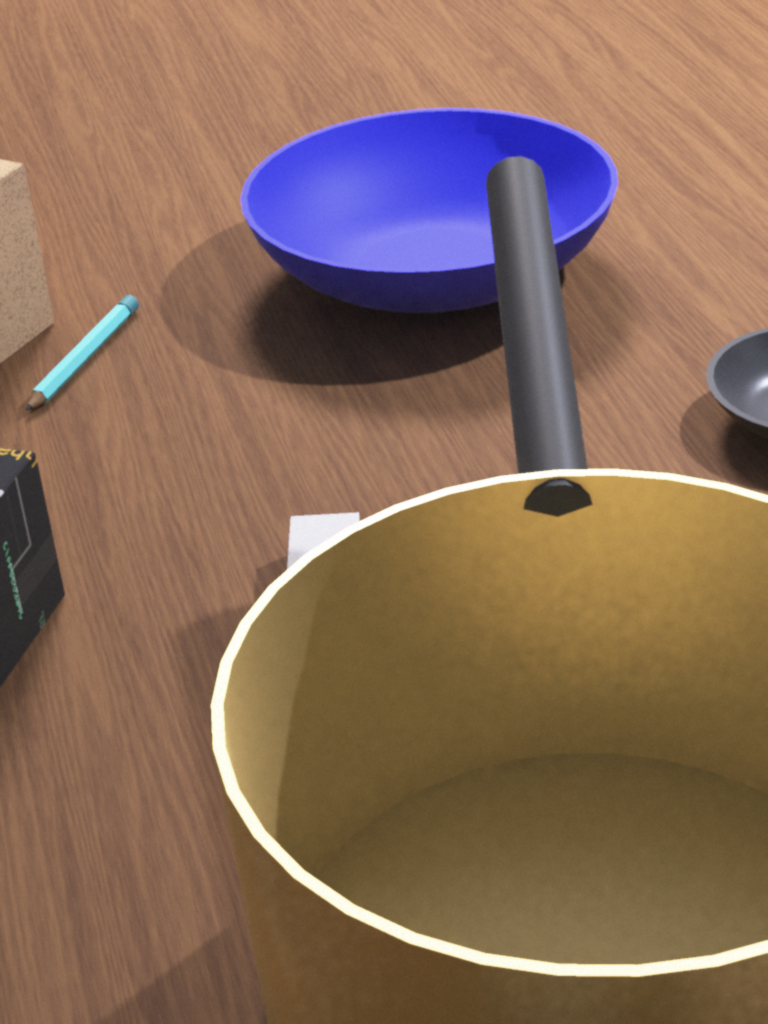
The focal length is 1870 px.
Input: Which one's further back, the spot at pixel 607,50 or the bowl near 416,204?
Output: Out of the spot at pixel 607,50 and the bowl near 416,204, the one further from the camera is the spot at pixel 607,50.
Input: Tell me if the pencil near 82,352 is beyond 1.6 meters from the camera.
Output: No
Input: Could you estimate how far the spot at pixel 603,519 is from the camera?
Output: The distance between the lens and the spot at pixel 603,519 is 0.579 meters.
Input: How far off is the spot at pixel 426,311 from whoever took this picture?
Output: The camera sees the spot at pixel 426,311 at a depth of 0.871 meters.
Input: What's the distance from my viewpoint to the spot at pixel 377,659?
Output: The camera depth at the spot at pixel 377,659 is 0.583 meters.
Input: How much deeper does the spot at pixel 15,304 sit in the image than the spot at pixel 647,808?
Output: Along the optical axis, the spot at pixel 15,304 lies beyond the spot at pixel 647,808 by 0.276 meters.
